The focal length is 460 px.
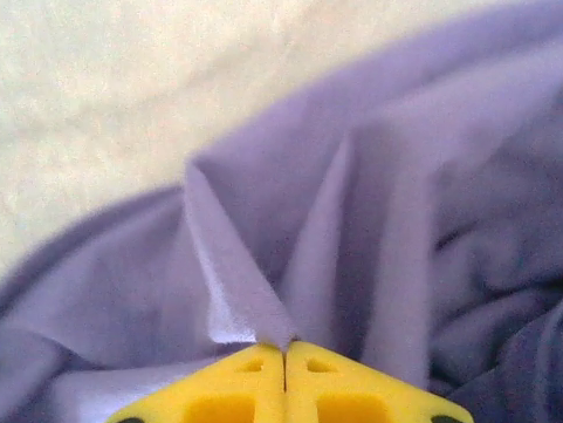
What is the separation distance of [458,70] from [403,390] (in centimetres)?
12.2

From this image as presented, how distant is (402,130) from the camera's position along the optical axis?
0.483 ft

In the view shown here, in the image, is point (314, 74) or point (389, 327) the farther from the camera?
point (314, 74)

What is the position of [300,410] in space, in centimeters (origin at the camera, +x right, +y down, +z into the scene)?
(0.3, 2.8, 6.6)

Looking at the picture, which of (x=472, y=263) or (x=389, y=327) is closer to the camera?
(x=389, y=327)

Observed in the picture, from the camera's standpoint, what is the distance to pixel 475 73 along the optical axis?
15.2cm

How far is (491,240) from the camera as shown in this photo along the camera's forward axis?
15.4cm

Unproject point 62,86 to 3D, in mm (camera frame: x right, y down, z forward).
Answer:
(-73, -42, 151)

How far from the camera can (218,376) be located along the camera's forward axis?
76 millimetres

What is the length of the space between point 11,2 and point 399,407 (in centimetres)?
16.7

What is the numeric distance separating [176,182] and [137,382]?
63 millimetres

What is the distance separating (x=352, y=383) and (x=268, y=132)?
0.307 ft

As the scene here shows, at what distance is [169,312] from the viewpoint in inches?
5.84

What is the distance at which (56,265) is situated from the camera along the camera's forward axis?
0.495 feet

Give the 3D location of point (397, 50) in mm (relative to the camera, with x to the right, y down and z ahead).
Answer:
(40, -55, 154)

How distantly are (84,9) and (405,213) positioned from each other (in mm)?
125

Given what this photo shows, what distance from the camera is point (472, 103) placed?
0.148 meters

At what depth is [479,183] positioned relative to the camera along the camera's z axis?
152 millimetres

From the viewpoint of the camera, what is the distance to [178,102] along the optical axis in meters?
0.153

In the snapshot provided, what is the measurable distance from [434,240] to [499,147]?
3.7cm
